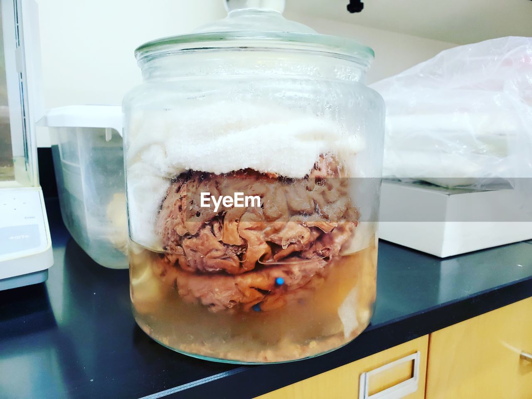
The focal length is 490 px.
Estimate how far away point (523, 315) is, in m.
0.590
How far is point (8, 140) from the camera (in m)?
0.630
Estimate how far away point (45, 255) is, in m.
0.501
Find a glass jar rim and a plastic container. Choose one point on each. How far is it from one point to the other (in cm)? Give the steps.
Glass jar rim: at (258, 43), depth ≈ 37.3 cm
Plastic container: at (92, 178), depth ≈ 56.2 cm
Difference across the image ≈ 21.5 cm
Depth difference = 56.2 − 37.3 = 18.9 cm
Total distance = √(difference across the image² + depth difference²) = √(21.5² + 18.9²) = 28.6 cm
